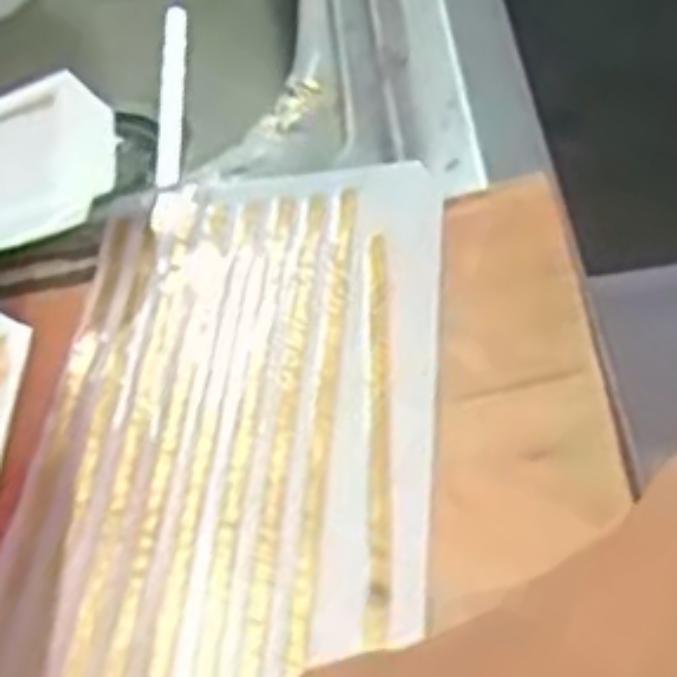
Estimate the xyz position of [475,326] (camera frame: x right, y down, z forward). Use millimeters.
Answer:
(44, -4, 430)

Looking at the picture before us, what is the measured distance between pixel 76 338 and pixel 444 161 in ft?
0.48

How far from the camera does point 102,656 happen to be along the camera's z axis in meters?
0.37

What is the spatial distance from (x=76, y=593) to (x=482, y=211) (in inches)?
7.17

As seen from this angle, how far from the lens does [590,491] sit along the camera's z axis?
0.37 m

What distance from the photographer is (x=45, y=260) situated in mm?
500

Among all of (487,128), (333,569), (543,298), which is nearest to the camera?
(333,569)

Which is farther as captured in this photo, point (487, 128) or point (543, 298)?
point (487, 128)

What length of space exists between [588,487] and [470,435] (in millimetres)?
42

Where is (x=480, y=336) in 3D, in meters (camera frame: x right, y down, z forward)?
(0.045, -0.001, 0.426)

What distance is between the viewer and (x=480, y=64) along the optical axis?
20.66 inches

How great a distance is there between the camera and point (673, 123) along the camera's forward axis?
5.323ft

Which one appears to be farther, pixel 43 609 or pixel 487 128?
pixel 487 128

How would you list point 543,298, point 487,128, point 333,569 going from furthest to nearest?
1. point 487,128
2. point 543,298
3. point 333,569

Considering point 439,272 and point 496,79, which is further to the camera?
point 496,79

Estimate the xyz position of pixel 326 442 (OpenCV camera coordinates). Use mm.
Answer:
(-3, 31, 410)

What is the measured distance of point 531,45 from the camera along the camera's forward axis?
163.6 cm

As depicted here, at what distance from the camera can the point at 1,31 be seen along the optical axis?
2.642 ft

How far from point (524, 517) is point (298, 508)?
0.218 ft

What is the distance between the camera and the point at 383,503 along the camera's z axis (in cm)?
38.8

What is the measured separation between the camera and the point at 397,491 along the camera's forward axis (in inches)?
15.28

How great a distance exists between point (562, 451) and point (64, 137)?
231 mm

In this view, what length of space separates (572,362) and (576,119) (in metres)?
1.31
